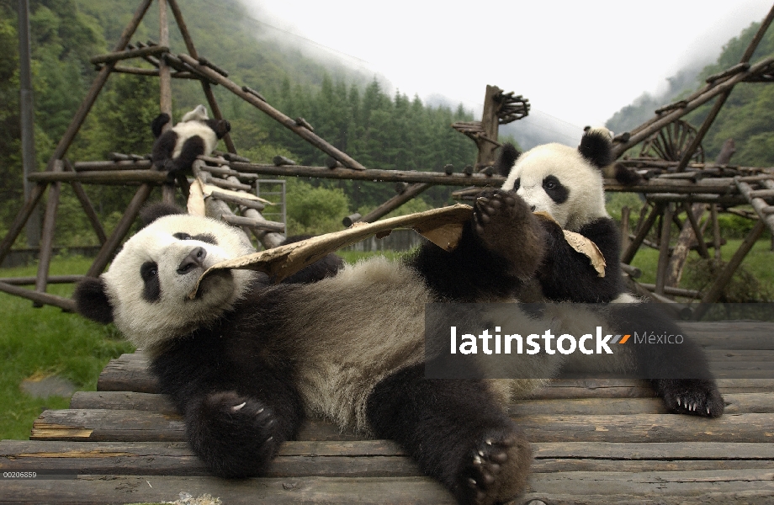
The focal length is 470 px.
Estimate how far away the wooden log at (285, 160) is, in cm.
529.7
